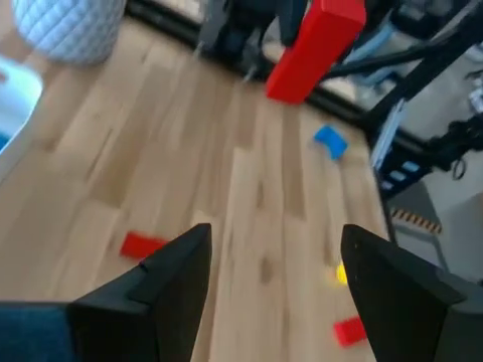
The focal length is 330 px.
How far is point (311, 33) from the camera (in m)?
0.168
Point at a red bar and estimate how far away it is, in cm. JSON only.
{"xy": [334, 20], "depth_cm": 16.0}
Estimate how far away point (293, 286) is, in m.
0.439
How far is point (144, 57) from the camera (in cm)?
54.6
